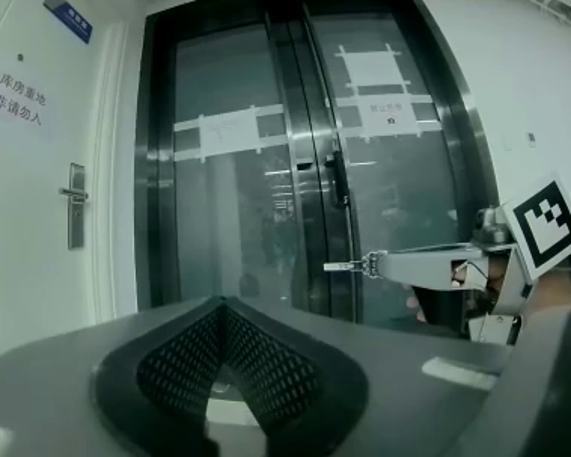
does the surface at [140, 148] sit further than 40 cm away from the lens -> yes
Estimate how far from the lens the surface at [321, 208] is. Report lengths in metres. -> roughly 1.105 m
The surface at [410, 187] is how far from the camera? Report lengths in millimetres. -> roughly 1128 mm
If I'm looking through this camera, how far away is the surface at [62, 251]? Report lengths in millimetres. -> roughly 545 mm
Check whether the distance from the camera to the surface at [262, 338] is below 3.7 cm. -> no
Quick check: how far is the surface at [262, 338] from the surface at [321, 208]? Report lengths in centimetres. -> roughly 104.5 cm
